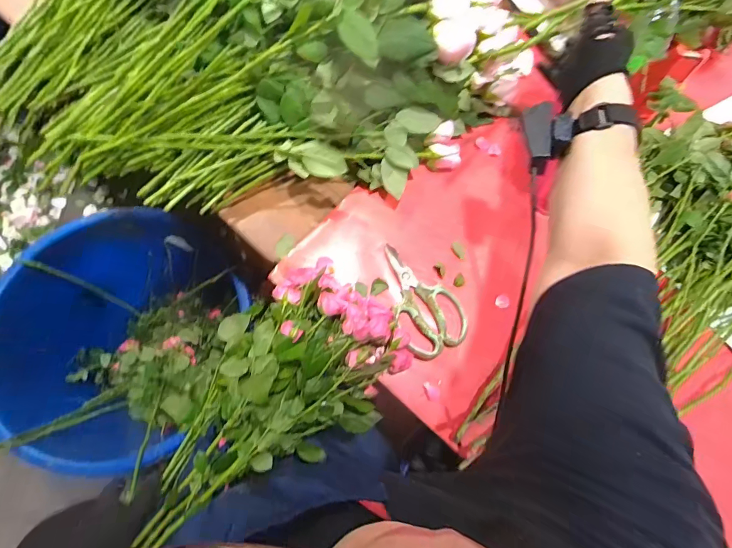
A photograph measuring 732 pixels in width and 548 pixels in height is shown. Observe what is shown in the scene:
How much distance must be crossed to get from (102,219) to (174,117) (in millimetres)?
450

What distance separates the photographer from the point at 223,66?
48.5 centimetres

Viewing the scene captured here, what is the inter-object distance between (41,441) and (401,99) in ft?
2.93

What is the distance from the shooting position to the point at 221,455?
0.47 metres

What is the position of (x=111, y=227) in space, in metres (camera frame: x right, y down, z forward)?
(-0.572, -0.103, 0.828)

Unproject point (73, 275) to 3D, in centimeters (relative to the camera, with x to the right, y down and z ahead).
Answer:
(-64.9, 0.4, 81.4)

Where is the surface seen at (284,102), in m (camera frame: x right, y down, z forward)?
(-0.108, -0.225, 0.498)

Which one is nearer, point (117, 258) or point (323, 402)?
point (323, 402)

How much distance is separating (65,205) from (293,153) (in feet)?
4.37

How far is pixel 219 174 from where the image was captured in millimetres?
520

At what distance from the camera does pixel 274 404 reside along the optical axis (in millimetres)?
466

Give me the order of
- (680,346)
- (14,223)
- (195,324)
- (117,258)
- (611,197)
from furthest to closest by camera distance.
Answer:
(14,223) → (195,324) → (117,258) → (680,346) → (611,197)

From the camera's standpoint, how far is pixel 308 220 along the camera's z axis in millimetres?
550

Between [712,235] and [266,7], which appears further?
[712,235]

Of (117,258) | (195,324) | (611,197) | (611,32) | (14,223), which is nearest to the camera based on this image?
(611,197)

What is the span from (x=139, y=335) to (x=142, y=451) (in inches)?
18.10

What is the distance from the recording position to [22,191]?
1.35m

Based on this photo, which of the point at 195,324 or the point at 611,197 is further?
the point at 195,324

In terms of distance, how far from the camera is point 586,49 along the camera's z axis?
417mm

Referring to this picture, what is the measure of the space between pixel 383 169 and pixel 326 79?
135 mm

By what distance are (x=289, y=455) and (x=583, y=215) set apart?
44.5 cm

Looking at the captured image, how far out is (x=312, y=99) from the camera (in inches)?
19.27

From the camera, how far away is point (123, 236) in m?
0.86
